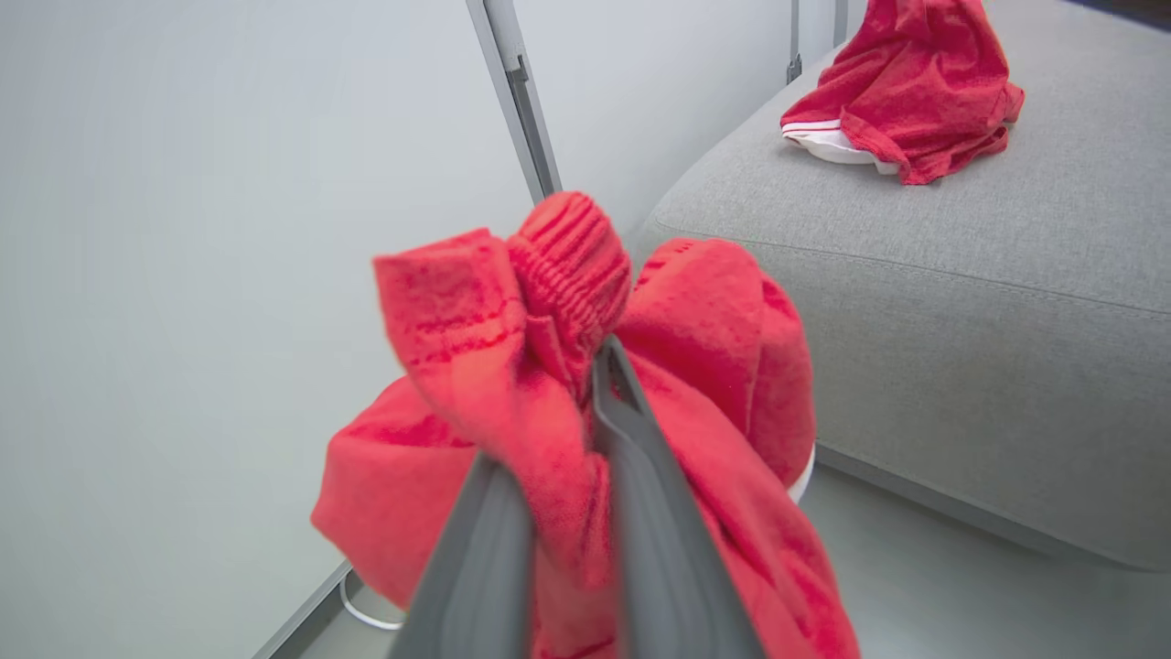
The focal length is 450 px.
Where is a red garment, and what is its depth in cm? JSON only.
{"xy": [920, 97], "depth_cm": 35.8}
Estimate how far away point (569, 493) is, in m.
0.068
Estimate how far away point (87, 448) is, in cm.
34.8
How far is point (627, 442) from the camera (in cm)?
7.2
